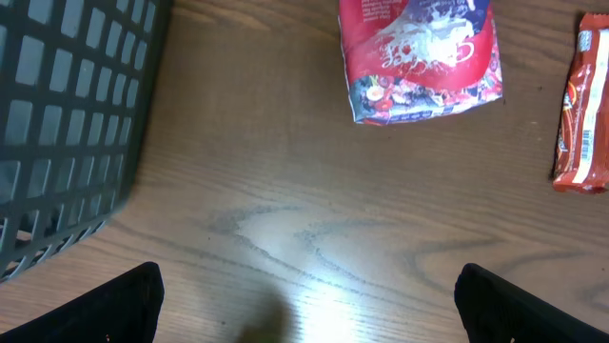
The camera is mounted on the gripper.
the depth at the point at (431, 310) in mm? No need to be exact.
I'd estimate 339 millimetres.
If you measured from the camera, would the point at (58, 99) or the point at (174, 13) be closer?
The point at (58, 99) is closer.
Give me the depth of the point at (36, 294). Give it in mm. No need to be exact.
Around 366 millimetres.
Which one is closer to the lens, the point at (141, 310) or the point at (66, 44), in this image?
Looks like the point at (141, 310).
What depth does the camera see the point at (378, 112) at in mm? No need to be exact.
It's roughly 274 millimetres from the lens.
